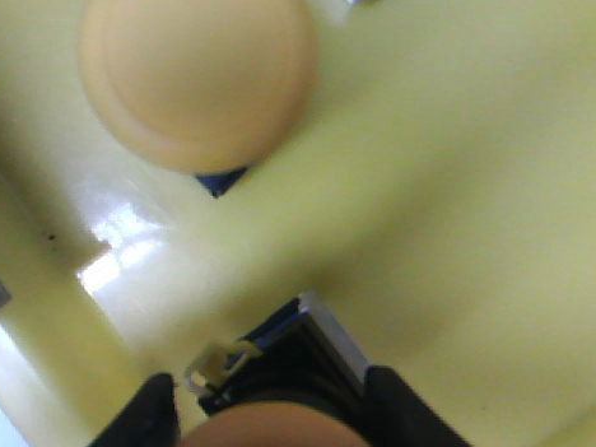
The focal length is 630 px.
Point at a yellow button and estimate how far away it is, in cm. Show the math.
Location: (199, 50)
Endpoints: (82, 65), (315, 65)
Apparent size = 315 − 82 = 233 px
True size ≈ 3.9 cm
Depth = focal length × true size / apparent size = 630 × 3.9 / 233 = 10.5 cm
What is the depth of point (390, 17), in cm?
18.2
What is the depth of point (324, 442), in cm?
8.8
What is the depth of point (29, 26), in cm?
17.4
